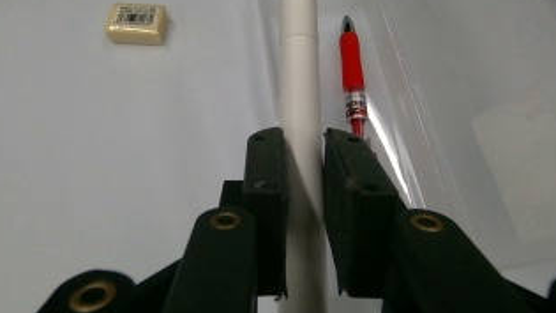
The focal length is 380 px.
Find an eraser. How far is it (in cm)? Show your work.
Position in the image: (136, 22)
Edge pixels: (106, 22), (166, 25)
Span in pixels = √((166 - 106)² + (25 - 22)²) = 60 px
Actual span ≈ 3.5 cm
Distance from the camera = focal length · actual span / span in pixels = 380 · 3.5 / 60 = 22.2 cm
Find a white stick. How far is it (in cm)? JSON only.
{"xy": [302, 310], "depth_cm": 8.8}
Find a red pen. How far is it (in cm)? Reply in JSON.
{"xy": [353, 91], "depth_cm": 20.5}
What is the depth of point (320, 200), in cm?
9.4
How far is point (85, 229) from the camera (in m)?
0.185
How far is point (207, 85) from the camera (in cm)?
22.0
